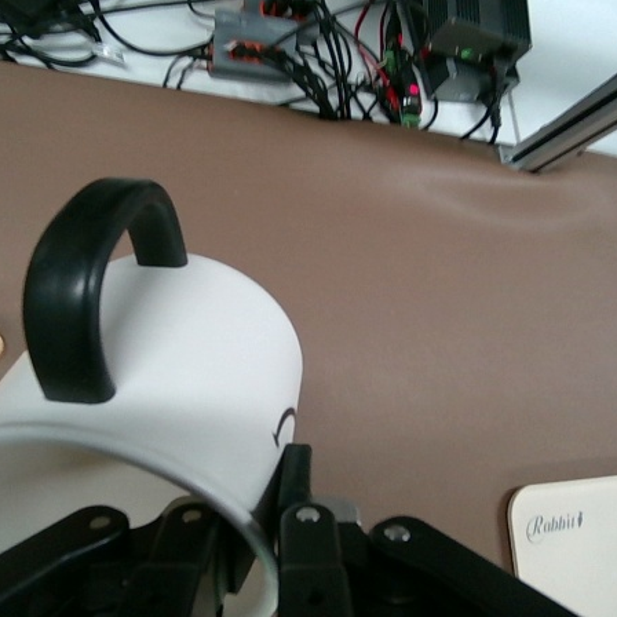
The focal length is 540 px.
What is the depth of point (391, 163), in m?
0.65
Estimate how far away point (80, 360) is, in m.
0.11
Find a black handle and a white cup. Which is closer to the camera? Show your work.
Black handle: pixel (72, 255), depth ≈ 11.2 cm
White cup: pixel (200, 351), depth ≈ 14.6 cm
Compare the depths: 11.2 < 14.6
Closer: black handle
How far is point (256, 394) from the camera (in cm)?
15.1
